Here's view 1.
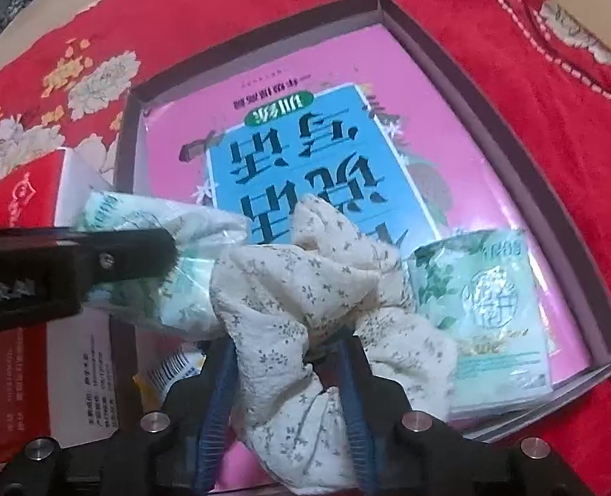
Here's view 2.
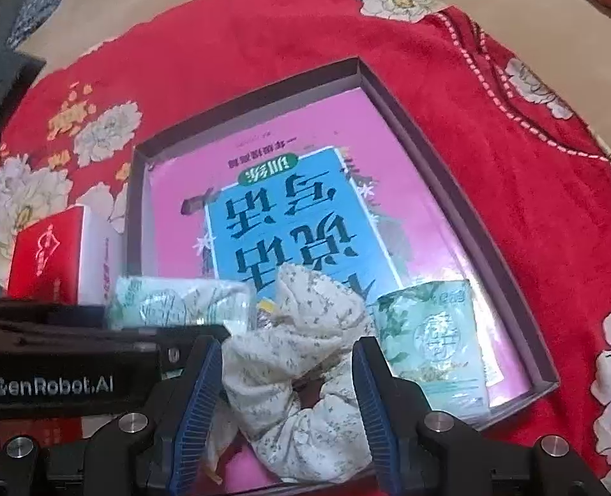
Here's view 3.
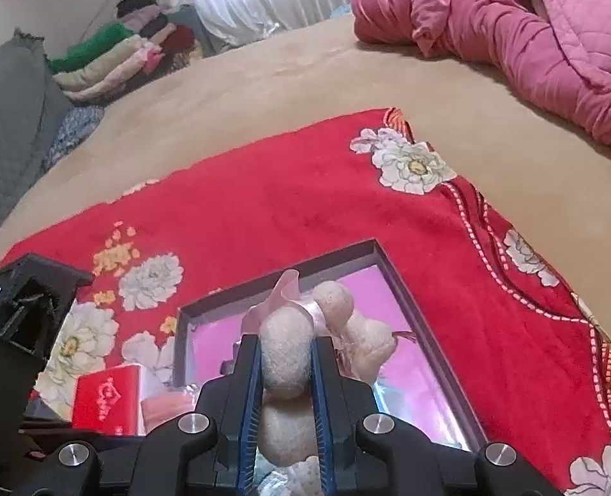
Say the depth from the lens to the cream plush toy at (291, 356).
109 millimetres.

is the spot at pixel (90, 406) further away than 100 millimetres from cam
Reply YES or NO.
YES.

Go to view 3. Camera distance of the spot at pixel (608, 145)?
444 millimetres.

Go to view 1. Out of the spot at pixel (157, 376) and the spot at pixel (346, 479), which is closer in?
The spot at pixel (346, 479).

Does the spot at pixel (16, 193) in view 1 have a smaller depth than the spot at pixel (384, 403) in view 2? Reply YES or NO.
NO.

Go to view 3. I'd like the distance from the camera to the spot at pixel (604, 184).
396 millimetres.

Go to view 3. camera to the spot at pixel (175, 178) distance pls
701 millimetres.

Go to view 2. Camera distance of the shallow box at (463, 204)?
228 millimetres.

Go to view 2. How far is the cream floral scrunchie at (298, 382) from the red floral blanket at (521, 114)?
266 millimetres.

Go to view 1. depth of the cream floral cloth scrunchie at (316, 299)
128 millimetres.

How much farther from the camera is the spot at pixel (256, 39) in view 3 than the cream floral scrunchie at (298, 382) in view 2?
2166 millimetres.

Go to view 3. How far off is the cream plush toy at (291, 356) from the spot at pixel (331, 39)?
1401 millimetres.

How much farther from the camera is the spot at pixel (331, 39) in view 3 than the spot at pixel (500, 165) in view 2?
1017 millimetres.

